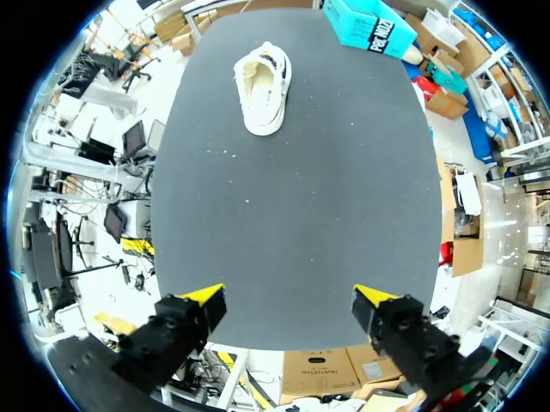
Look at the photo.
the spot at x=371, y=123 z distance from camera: 326 mm.
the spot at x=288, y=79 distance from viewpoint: 312 mm.
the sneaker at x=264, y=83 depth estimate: 305 mm.
